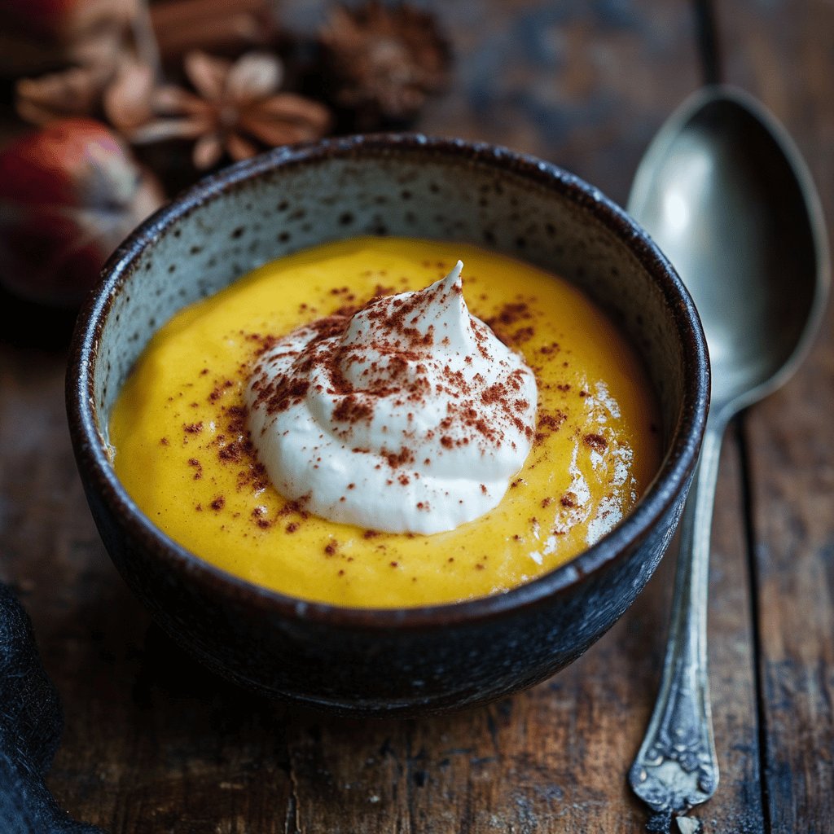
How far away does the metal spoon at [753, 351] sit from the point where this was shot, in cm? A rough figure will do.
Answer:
36 cm
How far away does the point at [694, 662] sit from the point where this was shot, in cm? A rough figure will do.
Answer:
31 cm
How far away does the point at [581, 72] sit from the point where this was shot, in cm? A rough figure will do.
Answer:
42 cm
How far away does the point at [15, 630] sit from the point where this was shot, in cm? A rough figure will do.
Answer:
29 cm
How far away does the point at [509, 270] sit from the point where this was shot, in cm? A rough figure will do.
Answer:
33 cm
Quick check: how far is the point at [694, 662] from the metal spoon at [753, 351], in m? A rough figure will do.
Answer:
0.08 m
